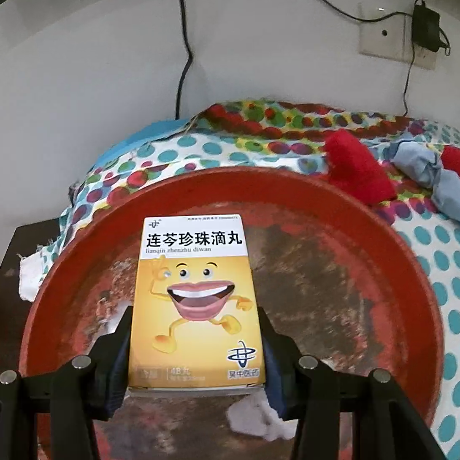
1. Which one is deeper in the image, the yellow box or the red tray?
The red tray.
2. Could you tell me whether the yellow box would fit into a gap 0.028 meters wide? (yes/no)
No.
3. what is distance between the yellow box located at (195, 329) and the red tray located at (338, 283)
Round it.
0.16 meters.
